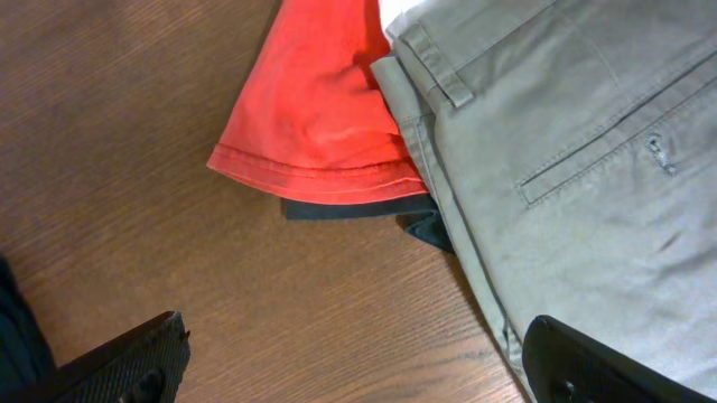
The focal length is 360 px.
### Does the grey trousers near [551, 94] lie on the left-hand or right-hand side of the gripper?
right

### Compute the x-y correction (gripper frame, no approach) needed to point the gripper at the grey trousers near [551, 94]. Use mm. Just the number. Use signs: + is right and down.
(101, -43)

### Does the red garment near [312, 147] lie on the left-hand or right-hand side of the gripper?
left

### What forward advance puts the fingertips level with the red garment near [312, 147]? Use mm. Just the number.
141

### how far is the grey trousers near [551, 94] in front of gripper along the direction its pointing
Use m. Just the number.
0.121

